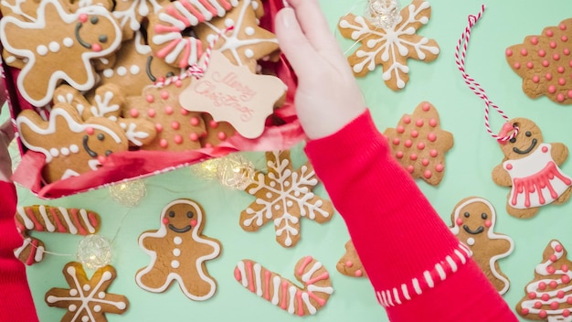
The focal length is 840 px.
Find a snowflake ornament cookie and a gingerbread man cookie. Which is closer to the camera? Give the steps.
Snowflake ornament cookie: pixel (284, 198), depth: about 77.0 cm
Gingerbread man cookie: pixel (69, 140), depth: about 67.5 cm
Compare the depths: 67.5 < 77.0
Closer: gingerbread man cookie
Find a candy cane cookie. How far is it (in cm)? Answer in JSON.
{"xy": [288, 287], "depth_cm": 76.3}
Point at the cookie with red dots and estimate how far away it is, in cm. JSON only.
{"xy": [421, 144], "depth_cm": 75.6}
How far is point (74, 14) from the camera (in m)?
0.667
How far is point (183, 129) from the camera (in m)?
0.683
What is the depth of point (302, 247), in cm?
77.0
